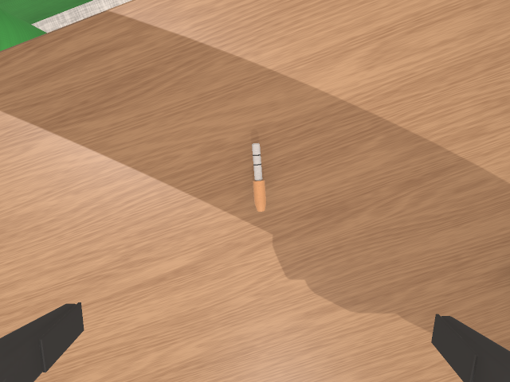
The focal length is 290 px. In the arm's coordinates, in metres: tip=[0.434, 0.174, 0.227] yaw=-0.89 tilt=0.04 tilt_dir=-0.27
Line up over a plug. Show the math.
Plug: at (258, 180)
Spot straight below the gripper: (252, 206)
Error right in the picture ≈ 0.004 m
Error up in the picture ≈ 0.024 m
Picture right, in the arm's axes = (cos(yaw), sin(yaw)) = (cos(-0.89), sin(-0.89)) = (0.629, -0.777)
Picture up, in the arm's axes = (-sin(yaw), cos(yaw)) = (0.777, 0.629)
Move = error right · picture right + error up · picture up = 0.004 · (0.629, -0.777) + 0.024 · (0.777, 0.629) = (0.021, 0.012) m
Target = tip + move = (0.434, 0.174) + (0.021, 0.012) = (0.455, 0.186) m
Length of the move = √(0.021² + 0.012²) = 0.024 m
Lined up already (within 0.02 m)? 0.024 ≥ 0.02, so no
